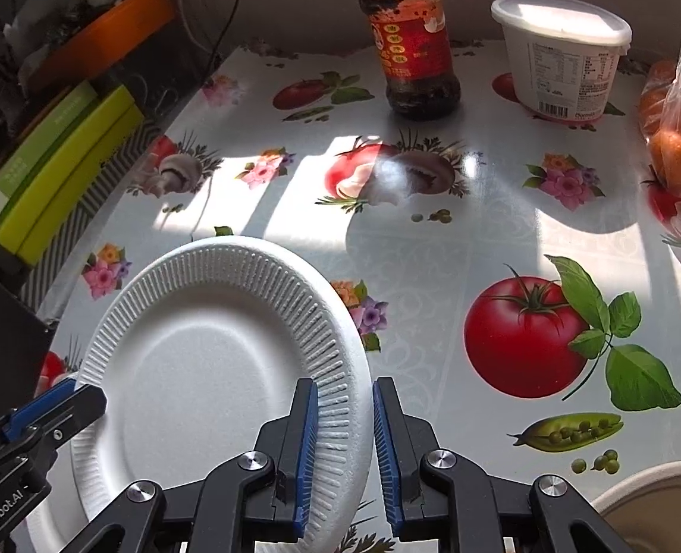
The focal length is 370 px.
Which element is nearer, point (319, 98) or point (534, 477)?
point (534, 477)

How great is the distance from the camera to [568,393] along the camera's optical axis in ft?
0.479

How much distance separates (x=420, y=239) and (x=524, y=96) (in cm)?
17.4

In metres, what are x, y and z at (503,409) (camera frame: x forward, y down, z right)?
(0.153, 0.062, 0.077)

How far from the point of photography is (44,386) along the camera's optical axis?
25.0 centimetres

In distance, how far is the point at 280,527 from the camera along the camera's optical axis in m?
0.062

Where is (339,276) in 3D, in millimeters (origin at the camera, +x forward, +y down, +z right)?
(224, 0, 0)

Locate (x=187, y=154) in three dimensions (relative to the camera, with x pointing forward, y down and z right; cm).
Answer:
(36.0, -13.5, -16.7)

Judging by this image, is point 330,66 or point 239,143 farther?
point 330,66

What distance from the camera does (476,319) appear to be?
0.598ft

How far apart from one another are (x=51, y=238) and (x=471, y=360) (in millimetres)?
481

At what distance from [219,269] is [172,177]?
23.8 cm

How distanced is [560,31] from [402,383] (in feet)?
0.833

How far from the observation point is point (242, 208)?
0.292 metres

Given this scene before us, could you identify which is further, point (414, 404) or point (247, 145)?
point (247, 145)

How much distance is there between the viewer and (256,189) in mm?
300

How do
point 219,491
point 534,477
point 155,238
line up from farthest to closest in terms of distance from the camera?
1. point 155,238
2. point 534,477
3. point 219,491

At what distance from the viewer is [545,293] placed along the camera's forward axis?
0.579 feet

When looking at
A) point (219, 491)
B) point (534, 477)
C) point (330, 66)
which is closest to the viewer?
point (219, 491)

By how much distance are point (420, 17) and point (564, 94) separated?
124mm

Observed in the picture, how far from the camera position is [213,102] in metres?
0.386

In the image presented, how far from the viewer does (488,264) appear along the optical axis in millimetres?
197

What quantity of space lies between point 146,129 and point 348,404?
1.713 feet
